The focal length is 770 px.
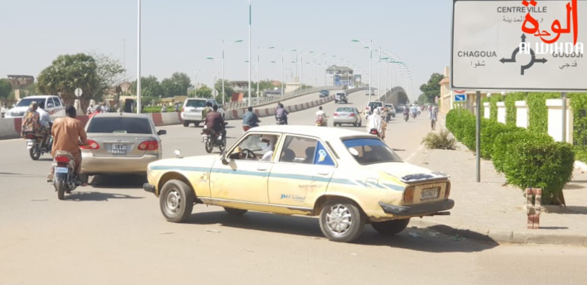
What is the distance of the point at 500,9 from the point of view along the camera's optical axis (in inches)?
677

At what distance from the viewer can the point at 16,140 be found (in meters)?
32.2

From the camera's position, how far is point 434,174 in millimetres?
9798

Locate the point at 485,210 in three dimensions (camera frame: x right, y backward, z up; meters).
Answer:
(3.05, -12.30, -1.09)

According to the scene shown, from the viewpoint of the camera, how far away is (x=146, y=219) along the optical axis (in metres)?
11.4

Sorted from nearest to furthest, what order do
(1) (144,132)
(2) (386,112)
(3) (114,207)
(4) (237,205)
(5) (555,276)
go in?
(5) (555,276), (4) (237,205), (3) (114,207), (1) (144,132), (2) (386,112)

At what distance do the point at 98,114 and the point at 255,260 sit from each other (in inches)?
355

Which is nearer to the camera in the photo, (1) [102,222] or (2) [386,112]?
(1) [102,222]

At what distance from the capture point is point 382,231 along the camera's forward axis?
10.6m

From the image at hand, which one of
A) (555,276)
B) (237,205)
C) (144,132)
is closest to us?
(555,276)

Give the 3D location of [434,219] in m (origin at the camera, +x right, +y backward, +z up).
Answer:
(2.07, -11.33, -1.13)

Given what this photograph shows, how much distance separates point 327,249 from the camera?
9315mm

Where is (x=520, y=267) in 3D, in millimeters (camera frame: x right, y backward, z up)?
(2505, -8542, -1380)

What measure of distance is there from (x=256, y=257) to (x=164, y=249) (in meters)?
1.14

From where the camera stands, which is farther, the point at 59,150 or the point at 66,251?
the point at 59,150

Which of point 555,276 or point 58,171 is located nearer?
point 555,276

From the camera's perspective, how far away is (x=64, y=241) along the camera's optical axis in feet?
31.1

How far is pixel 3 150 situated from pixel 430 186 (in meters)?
19.6

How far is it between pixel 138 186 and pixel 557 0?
984cm

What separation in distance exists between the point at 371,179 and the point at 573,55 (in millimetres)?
9510

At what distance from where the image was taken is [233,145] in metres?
10.8

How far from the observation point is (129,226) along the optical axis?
10688mm

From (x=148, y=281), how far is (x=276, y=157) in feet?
11.0
